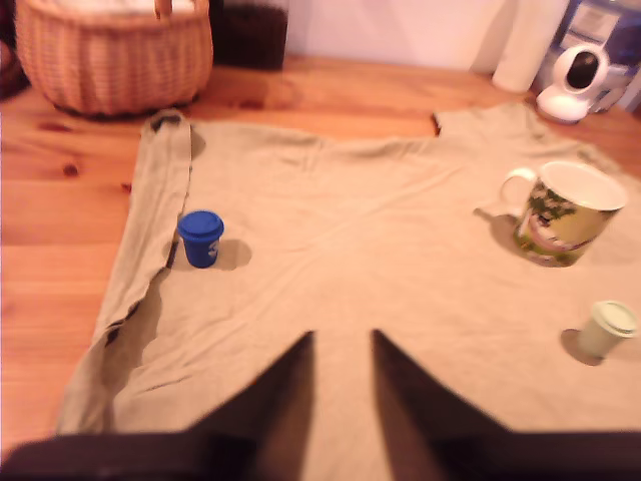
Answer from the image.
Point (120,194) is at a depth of 0.44 m.
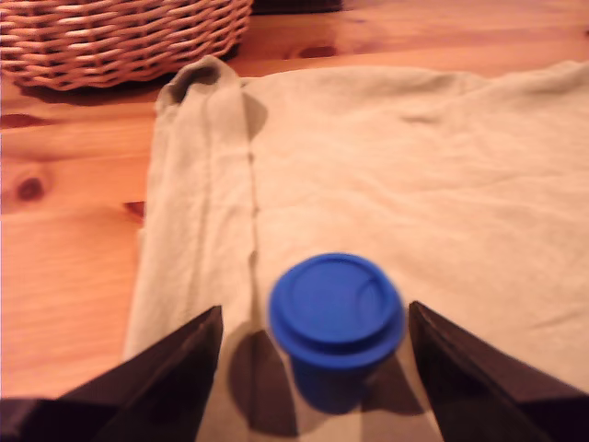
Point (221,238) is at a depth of 0.17 m.
